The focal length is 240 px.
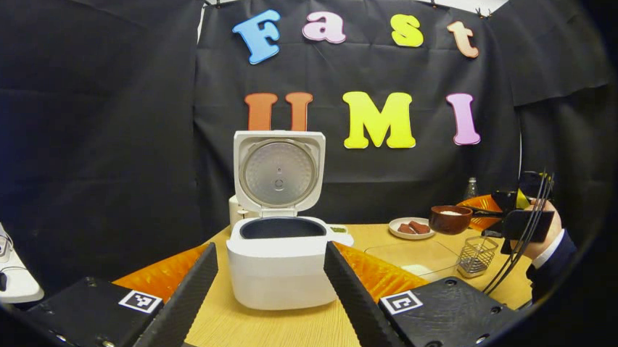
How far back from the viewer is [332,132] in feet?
3.376

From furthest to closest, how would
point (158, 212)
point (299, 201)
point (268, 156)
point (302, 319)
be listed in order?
point (158, 212) > point (299, 201) > point (268, 156) > point (302, 319)

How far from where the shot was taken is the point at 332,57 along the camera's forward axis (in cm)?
98.2

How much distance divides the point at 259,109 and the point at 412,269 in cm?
94.8

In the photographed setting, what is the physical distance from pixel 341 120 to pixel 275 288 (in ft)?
2.844

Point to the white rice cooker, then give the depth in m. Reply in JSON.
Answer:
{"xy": [278, 268], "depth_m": 0.325}

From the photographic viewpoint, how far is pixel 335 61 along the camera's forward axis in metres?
0.986

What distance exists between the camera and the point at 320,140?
557 mm

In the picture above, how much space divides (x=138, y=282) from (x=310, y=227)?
0.490 metres

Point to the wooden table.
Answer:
[281,334]

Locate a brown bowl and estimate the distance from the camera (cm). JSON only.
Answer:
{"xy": [450, 219], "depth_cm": 32.5}

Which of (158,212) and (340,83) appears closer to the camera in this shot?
(158,212)

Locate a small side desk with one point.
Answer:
[19,284]

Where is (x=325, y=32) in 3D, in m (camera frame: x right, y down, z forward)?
(0.105, -0.788, 0.953)

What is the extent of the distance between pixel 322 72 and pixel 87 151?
106.5 centimetres

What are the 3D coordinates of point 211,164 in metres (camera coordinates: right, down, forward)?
(-0.454, -0.043, 1.010)

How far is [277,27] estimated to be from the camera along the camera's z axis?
0.944m

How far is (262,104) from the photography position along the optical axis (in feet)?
3.307

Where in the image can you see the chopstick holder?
[476,254]

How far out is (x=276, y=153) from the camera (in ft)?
1.805

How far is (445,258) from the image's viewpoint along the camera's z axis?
22.49 inches

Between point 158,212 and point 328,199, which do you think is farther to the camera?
point 328,199
